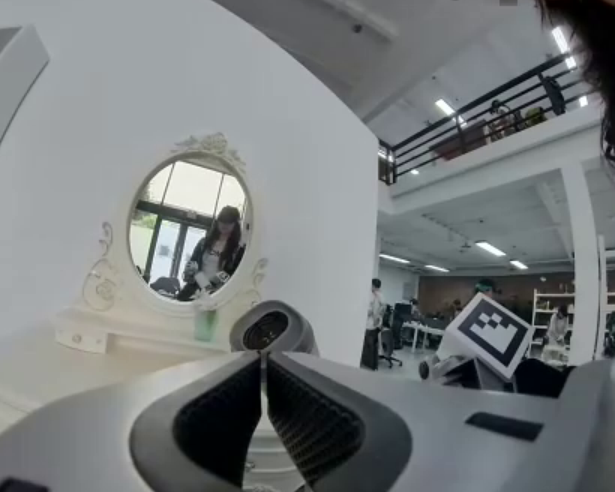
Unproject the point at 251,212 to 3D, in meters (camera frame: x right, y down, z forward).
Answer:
(-0.207, -0.126, 0.812)

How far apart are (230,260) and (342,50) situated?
434.8cm

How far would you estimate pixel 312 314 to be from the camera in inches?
35.91

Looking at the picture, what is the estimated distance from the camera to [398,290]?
18.159 feet

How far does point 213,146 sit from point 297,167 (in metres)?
0.358

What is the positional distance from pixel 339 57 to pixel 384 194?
260.7 cm

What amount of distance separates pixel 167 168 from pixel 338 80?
4.350 meters

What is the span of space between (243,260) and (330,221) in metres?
0.425

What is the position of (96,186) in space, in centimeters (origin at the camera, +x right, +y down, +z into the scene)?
(-71.1, -20.2, 55.9)

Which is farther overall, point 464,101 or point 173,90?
point 464,101

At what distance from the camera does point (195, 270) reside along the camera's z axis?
2.388 ft

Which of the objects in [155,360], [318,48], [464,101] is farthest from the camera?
[464,101]

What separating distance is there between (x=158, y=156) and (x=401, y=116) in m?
5.231

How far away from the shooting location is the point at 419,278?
19.210 feet

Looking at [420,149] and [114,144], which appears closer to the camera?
[114,144]

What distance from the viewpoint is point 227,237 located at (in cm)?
79.1

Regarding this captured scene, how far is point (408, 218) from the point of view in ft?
11.304

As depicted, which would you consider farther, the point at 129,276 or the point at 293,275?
the point at 293,275

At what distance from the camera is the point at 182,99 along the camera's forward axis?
70.9 cm

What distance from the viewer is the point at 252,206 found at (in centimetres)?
81.3

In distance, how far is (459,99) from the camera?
12.384 feet

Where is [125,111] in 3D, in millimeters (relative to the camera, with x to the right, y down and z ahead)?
(-676, -517, 609)

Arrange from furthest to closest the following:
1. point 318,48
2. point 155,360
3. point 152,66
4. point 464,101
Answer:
point 464,101, point 318,48, point 152,66, point 155,360
